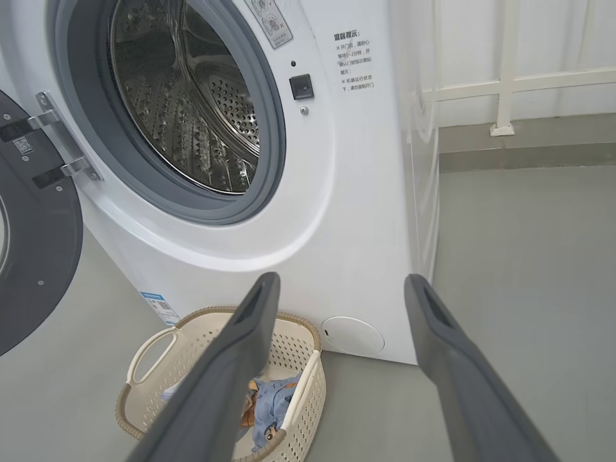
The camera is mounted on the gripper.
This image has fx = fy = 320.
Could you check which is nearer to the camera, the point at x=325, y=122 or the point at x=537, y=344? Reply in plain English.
Closer: the point at x=325, y=122
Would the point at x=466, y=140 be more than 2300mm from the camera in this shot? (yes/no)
No.
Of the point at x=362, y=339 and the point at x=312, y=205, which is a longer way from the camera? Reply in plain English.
My answer is the point at x=362, y=339.
